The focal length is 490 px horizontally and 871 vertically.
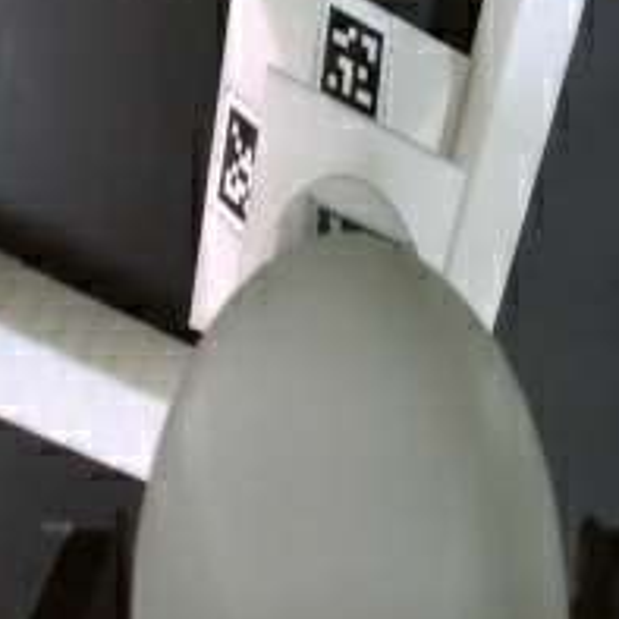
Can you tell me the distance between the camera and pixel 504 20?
0.526 ft

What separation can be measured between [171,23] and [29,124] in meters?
0.06

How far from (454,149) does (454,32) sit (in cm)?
2.5

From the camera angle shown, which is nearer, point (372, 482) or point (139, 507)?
point (372, 482)

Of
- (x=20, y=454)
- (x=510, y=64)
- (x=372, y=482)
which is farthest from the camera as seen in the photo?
(x=20, y=454)

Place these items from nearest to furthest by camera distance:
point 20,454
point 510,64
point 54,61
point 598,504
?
point 510,64 → point 54,61 → point 20,454 → point 598,504

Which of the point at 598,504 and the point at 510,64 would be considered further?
the point at 598,504

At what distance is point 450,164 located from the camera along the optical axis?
13.3 cm

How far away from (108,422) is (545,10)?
0.546 feet

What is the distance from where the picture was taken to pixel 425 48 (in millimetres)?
177

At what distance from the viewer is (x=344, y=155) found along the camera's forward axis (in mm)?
130

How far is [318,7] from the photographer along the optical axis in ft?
0.56

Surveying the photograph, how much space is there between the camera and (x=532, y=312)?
0.699 ft

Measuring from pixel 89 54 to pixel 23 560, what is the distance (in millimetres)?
133

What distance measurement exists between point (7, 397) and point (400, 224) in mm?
140

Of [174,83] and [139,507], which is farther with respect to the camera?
[139,507]

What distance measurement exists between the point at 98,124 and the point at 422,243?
0.408ft

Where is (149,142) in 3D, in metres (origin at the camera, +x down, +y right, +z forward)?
(-0.036, -0.061, 0.190)

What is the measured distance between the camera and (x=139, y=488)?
223 millimetres

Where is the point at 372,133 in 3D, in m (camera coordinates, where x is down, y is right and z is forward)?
(-0.026, 0.017, 0.130)

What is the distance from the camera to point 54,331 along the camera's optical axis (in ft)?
0.57

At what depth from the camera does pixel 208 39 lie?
0.600 ft

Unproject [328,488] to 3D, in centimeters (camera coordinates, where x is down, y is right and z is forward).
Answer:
(1.4, 0.3, 6.8)
